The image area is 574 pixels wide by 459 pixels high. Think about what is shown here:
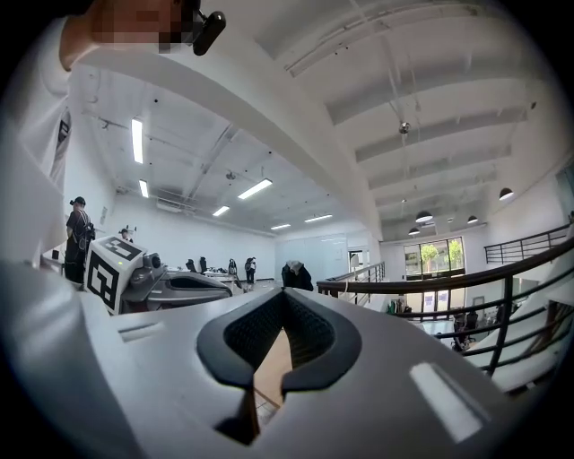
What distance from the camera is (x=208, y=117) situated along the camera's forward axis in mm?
1665

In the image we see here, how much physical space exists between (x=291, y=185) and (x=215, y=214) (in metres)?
2.988

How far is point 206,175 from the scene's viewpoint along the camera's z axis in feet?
10.503

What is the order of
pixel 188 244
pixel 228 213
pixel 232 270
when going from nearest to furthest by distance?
pixel 232 270, pixel 188 244, pixel 228 213

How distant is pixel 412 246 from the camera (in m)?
4.351

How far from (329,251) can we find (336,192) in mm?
3578

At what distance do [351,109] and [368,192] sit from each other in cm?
250.5

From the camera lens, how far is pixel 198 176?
10.441 feet

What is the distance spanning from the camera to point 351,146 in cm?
252.1

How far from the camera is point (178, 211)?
433.1 cm

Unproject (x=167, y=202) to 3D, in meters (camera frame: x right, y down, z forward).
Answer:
(-4.397, -0.895, 3.898)

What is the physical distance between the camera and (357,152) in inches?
107.37

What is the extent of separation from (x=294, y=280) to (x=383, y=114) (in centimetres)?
329.3

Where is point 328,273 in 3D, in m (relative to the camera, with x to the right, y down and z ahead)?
(1.484, 1.751, 4.778)

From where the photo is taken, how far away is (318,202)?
526.1cm

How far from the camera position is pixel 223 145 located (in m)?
2.281

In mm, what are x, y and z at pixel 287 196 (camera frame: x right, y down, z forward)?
(-47, -1080, 4781)

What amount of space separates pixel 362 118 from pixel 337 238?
13.076 feet

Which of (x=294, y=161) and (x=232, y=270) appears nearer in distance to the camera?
(x=294, y=161)

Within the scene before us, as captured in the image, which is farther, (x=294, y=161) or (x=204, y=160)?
(x=204, y=160)

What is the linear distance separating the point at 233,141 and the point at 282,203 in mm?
3144

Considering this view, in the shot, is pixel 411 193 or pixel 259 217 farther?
pixel 259 217

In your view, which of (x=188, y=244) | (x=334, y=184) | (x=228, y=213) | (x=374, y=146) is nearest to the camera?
(x=334, y=184)
